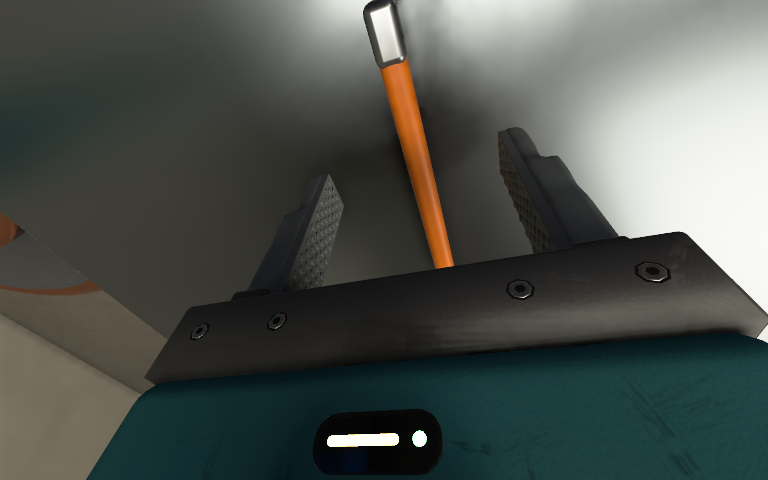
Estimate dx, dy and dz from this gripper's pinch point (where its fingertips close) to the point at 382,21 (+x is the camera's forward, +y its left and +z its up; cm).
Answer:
(-2.2, 1.4, 5.6)

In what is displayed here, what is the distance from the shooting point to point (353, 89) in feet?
0.518

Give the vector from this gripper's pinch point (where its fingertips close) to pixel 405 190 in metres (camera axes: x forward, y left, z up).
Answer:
(0.045, 0.000, -0.001)

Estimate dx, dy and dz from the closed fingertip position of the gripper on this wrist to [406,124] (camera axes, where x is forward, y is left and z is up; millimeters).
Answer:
(6, 3, 24)

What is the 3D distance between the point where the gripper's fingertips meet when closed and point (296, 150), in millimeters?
74

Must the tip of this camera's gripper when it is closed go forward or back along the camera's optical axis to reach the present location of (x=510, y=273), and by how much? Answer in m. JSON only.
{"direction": "back", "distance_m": 0.088}

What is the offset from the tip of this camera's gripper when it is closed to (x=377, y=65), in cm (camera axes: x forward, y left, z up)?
(0.1, 1.7, 5.1)

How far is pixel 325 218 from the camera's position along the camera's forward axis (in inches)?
5.39

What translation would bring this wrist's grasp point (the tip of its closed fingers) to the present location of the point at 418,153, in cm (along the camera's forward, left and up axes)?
(1.5, -0.4, 1.3)

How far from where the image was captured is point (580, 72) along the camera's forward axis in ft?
0.480

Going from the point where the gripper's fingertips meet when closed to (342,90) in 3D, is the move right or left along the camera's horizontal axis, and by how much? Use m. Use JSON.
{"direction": "left", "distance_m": 0.034}

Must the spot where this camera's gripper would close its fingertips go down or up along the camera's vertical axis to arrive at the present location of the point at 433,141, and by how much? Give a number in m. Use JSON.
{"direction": "up", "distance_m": 0.022}

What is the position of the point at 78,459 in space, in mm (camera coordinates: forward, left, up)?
(1693, 1631, -1172)

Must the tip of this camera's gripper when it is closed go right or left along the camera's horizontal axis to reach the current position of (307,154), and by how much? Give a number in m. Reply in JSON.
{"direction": "left", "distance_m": 0.058}

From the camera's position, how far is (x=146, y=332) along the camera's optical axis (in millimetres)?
1537

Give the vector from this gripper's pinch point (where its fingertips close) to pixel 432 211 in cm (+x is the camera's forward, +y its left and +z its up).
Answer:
(3.8, -1.5, -1.5)

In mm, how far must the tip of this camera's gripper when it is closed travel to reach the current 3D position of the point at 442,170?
41

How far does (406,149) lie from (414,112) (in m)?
0.019

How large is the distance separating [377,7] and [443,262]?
0.146 metres
